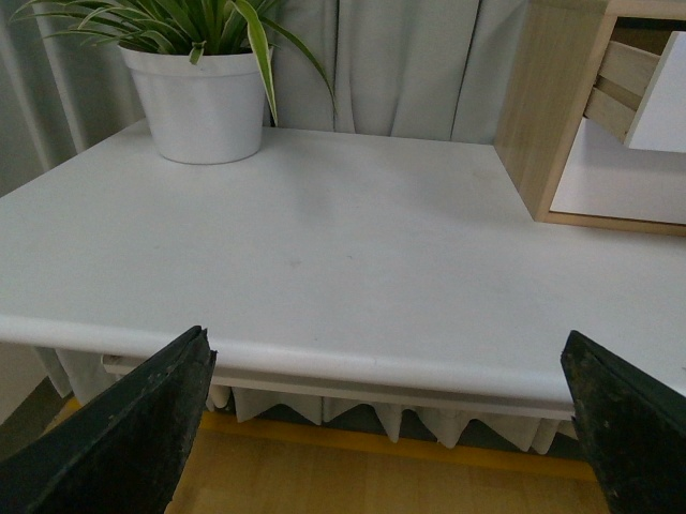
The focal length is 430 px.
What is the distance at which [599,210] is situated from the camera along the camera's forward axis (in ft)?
1.50

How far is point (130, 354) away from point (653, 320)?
16.16 inches

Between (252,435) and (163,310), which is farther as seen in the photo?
(252,435)

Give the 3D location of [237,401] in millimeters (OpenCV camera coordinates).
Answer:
(-242, 317, 980)

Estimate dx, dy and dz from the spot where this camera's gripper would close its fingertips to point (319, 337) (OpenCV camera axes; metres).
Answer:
(-0.027, 0.036, 0.208)

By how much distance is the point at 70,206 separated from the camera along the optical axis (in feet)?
1.50

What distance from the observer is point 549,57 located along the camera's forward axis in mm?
462

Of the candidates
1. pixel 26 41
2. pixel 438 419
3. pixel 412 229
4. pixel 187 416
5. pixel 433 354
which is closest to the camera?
pixel 187 416

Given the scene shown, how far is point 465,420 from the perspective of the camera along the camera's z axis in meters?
1.00

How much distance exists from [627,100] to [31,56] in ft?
2.39

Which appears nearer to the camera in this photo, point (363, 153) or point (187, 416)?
point (187, 416)

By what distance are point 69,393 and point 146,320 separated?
0.95m

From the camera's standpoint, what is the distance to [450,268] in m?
0.40

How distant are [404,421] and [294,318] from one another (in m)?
0.82

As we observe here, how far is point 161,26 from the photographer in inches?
17.45

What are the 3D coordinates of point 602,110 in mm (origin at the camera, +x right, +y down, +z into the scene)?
(226, -132, 367)

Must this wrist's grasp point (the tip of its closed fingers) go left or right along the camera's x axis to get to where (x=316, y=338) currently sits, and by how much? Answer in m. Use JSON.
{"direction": "left", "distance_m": 0.029}

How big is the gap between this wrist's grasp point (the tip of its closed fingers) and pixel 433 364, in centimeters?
20.7

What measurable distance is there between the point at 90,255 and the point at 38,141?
1.323 feet

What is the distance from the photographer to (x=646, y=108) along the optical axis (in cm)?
31.1

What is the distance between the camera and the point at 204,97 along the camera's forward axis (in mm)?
492

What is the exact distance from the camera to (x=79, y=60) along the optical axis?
602 millimetres

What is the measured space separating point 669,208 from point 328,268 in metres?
0.37

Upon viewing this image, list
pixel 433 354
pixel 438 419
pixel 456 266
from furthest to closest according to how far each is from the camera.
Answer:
pixel 438 419 → pixel 456 266 → pixel 433 354

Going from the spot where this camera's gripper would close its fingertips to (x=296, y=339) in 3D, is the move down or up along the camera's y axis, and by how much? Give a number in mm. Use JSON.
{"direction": "down", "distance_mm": 37}

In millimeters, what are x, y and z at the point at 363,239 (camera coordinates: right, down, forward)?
(21, -24, 431)
